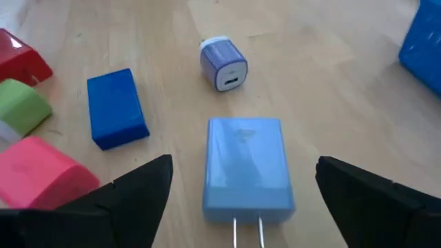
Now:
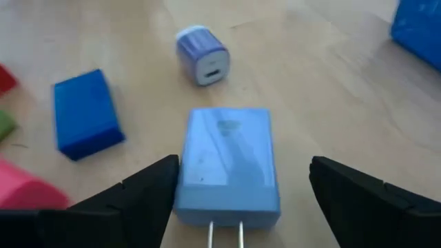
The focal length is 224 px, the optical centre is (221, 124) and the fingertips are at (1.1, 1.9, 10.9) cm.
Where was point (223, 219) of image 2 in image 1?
[243, 216]
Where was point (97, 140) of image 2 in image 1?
[126, 134]
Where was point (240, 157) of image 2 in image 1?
[255, 162]
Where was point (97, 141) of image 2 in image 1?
[126, 134]
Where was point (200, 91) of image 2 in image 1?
[219, 95]
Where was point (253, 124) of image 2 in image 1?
[267, 133]
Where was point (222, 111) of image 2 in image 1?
[240, 119]
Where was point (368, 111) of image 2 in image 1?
[369, 127]
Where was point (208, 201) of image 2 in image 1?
[229, 200]
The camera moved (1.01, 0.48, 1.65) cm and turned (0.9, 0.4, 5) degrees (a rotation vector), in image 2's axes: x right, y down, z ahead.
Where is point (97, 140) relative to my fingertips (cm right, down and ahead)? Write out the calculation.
Same point in image 1: (126, 134)
Lens distortion: small
Without the rotation = (126, 134) rotated by (-0.9, -0.4, -5) degrees = (125, 146)
Parallax in x = 125 - 97 = 28 px
Pixels from centre = 125 - 221 = -96 px
Depth = (focal length · move right - pixels from centre · move ahead) / parallax = (224 · 1.01 - (-96) · 1.65) / 28 = (226.24 - (-158.4)) / 28 = 384.64 / 28 = 13.7 cm
Right of the camera = (x - centre x) · depth / focal length = (97 - 221) · 13.7 / 224 = -7.6 cm
Down from the camera = (y - centre y) · depth / focal length = (140 - 124) · 13.7 / 224 = 1.0 cm
Offset = (right, down, depth) - fingertips = (-7.6, 1.0, 13.7) - (1.1, 1.9, 10.9) = (-8.7, -0.9, 2.8) cm
Between the fingers? no
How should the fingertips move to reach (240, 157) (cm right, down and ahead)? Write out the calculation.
Same point in image 1: (255, 162)
Lens distortion: small
Without the rotation = (255, 162) rotated by (-0.9, -0.4, -5) degrees = (257, 163)
Parallax in x = 257 - 240 = 17 px
Pixels from centre = 257 - 221 = 36 px
Depth = (focal length · move right - pixels from centre · move ahead) / parallax = (224 · 1.01 - 36 · 1.65) / 17 = (226.24 - 59.4) / 17 = 166.84 / 17 = 9.8 cm
Right of the camera = (x - centre x) · depth / focal length = (240 - 221) · 9.8 / 224 = 0.8 cm
Down from the camera = (y - centre y) · depth / focal length = (157 - 124) · 9.8 / 224 = 1.4 cm
Offset = (right, down, depth) - fingertips = (0.8, 1.4, 9.8) - (1.1, 1.9, 10.9) = (-0.3, -0.5, -1.1) cm
Between the fingers? yes
